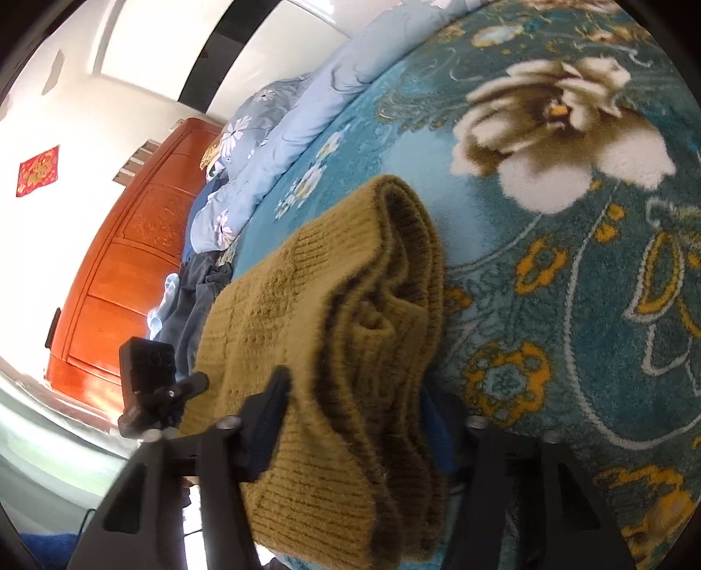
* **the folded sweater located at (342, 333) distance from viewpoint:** 3.8 inches.
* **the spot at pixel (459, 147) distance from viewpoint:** 5.9 inches.
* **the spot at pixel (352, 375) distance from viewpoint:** 3.8 inches.
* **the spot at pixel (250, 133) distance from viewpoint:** 36.0 inches.
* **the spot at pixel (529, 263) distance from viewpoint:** 3.8 inches.
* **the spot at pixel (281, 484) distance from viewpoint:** 3.7 inches.
